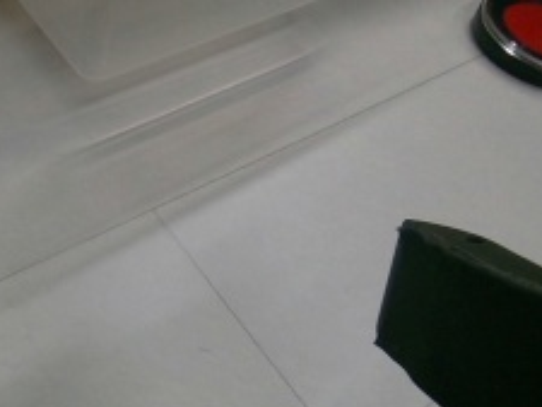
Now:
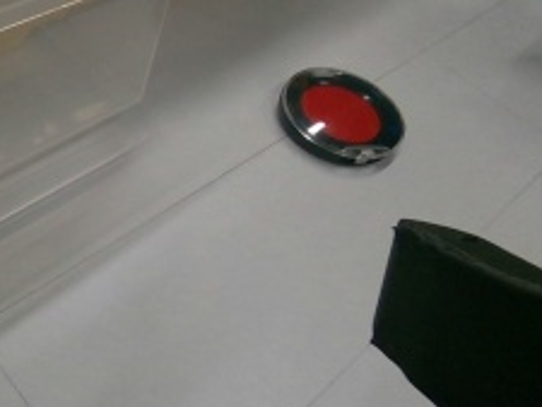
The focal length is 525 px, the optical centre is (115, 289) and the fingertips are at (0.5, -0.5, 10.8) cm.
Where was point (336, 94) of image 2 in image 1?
out of view
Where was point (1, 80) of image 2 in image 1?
out of view
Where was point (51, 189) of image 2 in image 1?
[228, 83]
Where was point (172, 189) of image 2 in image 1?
[357, 95]
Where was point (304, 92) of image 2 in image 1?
[507, 9]
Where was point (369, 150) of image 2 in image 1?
out of view
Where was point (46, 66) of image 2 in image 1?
out of view
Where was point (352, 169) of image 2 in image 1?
out of view
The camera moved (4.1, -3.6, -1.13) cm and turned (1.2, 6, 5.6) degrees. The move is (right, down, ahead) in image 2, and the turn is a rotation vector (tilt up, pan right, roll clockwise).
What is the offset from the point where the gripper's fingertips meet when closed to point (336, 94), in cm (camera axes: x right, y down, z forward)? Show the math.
Same point in image 1: out of view, so can't triangulate
Depth by eye ≈ 26.0 cm
Right of the camera = (x − centre x) × depth / focal length = (336 − 115) × 26.0 / 525 = 10.9 cm
Down from the camera = (y − centre y) × depth / focal length = (94 − 289) × 26.0 / 525 = -9.7 cm
From the fingertips = (right, down, depth) − fingertips = (10.9, -9.7, 26.0) − (0.5, -0.5, 10.8) = (10.4, -9.2, 15.2) cm
Between the fingers? no
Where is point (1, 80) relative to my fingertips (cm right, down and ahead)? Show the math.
Same point in image 1: out of view, so can't triangulate
Depth by eye ≈ 18.5 cm
Right of the camera = (x − centre x) × depth / focal length = (1 − 115) × 18.5 / 525 = -4.0 cm
Down from the camera = (y − centre y) × depth / focal length = (80 − 289) × 18.5 / 525 = -7.4 cm
From the fingertips = (right, down, depth) − fingertips = (-4.0, -7.4, 18.5) − (0.5, -0.5, 10.8) = (-4.5, -6.9, 7.7) cm
Between the fingers? no
